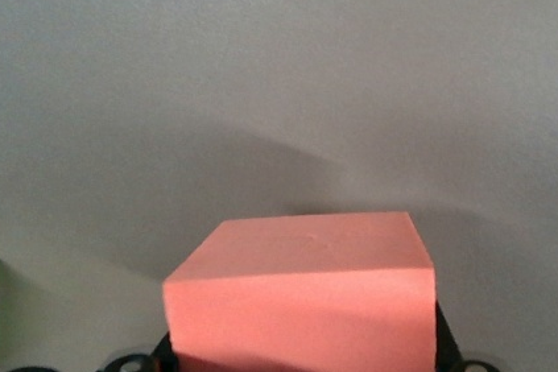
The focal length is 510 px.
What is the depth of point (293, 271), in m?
0.12
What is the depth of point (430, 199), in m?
0.22
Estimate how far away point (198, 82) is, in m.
0.22
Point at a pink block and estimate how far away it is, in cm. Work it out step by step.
Position in the image: (301, 317)
Edge pixels: (171, 338), (434, 330)
Size in the image = √((434 − 171)² + (338 − 330)²) = 263 px
Physical size ≈ 6.1 cm
Distance from the camera = focal length × physical size ÷ size in the image = 510 × 6.1 ÷ 263 = 11.8 cm
